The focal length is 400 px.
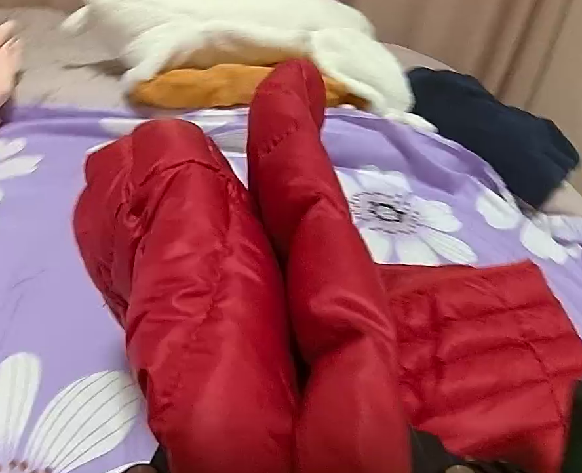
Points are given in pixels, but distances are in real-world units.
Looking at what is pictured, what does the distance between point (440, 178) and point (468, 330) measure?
0.390 metres

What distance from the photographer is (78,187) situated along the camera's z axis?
0.431 m

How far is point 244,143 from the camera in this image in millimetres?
559

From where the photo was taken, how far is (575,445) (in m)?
0.096

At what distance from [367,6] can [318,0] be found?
709mm

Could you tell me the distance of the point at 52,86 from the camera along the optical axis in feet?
1.783

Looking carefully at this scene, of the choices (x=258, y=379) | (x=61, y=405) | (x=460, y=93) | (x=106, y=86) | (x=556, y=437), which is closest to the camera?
(x=258, y=379)

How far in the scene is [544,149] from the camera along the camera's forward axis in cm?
59.4

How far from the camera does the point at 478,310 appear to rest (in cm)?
28.2

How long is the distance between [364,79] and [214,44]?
0.778 feet

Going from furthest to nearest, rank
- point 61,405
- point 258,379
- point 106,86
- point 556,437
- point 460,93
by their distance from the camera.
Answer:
point 460,93, point 106,86, point 61,405, point 556,437, point 258,379

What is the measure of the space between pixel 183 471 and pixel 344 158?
55.5cm

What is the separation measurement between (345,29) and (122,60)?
362 millimetres

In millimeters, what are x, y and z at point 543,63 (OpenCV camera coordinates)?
(977, -733, 1269)

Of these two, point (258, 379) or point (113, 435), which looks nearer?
point (258, 379)

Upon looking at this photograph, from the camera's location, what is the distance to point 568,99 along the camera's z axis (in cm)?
116.7

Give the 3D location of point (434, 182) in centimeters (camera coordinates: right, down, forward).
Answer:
(22.5, -9.1, 60.6)

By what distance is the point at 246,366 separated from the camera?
74 mm

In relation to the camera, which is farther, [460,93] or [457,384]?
[460,93]

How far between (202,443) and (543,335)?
31.0 cm

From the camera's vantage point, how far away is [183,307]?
83mm

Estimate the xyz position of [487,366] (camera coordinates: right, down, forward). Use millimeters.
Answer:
(134, 85, 240)

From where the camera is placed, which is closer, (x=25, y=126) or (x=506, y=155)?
(x=25, y=126)
